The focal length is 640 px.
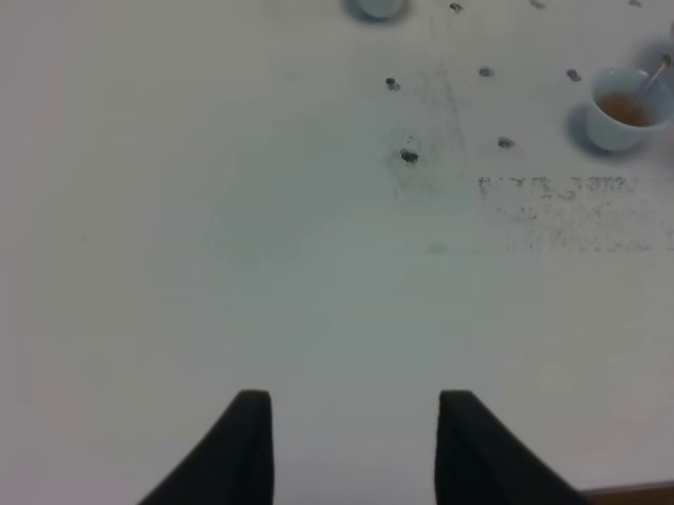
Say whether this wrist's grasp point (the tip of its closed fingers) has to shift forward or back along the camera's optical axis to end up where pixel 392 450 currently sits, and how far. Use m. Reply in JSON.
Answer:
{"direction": "forward", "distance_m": 0.173}

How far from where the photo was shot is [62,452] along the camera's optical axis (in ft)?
0.950

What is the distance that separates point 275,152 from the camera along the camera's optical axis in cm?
38.5

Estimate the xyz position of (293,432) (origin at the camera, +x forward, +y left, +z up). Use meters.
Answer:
(0.298, 0.023, -0.082)

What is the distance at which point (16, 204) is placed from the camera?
0.358 meters

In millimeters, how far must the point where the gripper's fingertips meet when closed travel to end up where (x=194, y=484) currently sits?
44

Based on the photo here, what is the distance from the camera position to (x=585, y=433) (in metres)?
0.304

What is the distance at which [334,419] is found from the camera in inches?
11.91

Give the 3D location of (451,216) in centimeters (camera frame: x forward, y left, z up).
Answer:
(36.6, -6.2, 2.3)

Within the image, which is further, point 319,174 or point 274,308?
point 319,174

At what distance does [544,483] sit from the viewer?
8.7 centimetres

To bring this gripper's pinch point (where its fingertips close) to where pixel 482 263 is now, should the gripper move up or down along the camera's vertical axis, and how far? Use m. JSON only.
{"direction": "up", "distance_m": 0.026}

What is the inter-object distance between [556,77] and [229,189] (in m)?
0.230

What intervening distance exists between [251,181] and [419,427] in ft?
0.556

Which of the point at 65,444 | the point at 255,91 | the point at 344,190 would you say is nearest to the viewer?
the point at 65,444

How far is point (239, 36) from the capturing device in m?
0.436

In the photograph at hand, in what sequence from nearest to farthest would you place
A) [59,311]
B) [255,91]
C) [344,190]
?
[59,311], [344,190], [255,91]

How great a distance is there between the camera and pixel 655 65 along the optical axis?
0.440 metres

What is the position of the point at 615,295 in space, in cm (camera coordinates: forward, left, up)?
(34.4, -14.6, -2.1)

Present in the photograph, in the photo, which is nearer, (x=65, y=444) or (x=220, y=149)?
(x=65, y=444)

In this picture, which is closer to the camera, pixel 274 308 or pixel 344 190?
pixel 274 308

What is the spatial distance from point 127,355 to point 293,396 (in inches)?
3.31

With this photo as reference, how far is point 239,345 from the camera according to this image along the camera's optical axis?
0.320 meters

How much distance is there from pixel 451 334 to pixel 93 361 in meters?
0.178

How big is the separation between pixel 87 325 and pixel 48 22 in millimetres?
235

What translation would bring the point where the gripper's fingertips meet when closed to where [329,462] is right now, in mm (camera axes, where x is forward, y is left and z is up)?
(169, 10, -64)

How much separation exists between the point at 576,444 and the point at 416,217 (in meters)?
0.144
